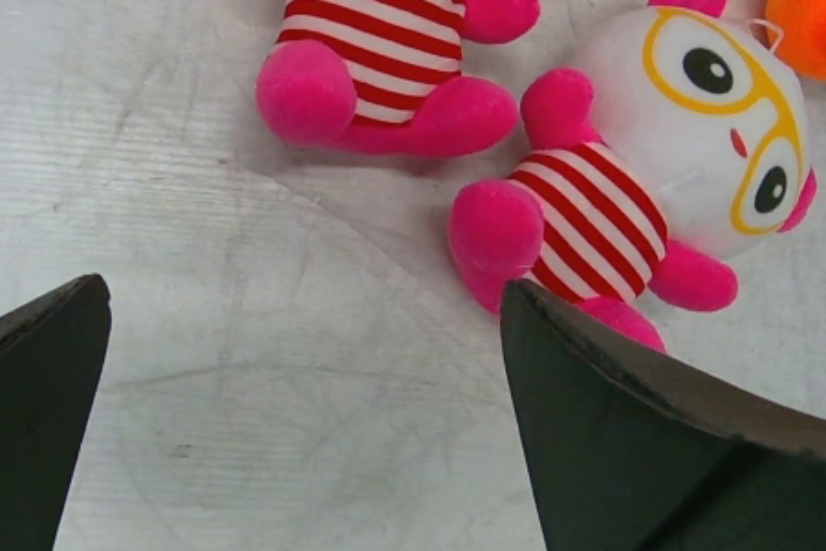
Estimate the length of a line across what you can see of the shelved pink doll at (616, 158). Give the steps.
Physical span ≈ 12.7 cm
Edge pixels: (546, 74), (734, 299)
Span in pixels = √((734 - 546)² + (299 - 74)²) = 293 px
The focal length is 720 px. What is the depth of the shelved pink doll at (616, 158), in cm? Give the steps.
Distance = focal length × physical span / span in pixels = 720 × 12.7 / 293 = 31.2 cm
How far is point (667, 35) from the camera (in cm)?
30.6
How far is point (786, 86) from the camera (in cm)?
30.7
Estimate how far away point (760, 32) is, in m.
0.395
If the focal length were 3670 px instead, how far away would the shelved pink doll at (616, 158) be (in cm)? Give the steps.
Distance = focal length × physical span / span in pixels = 3670 × 12.7 / 293 = 159.1 cm
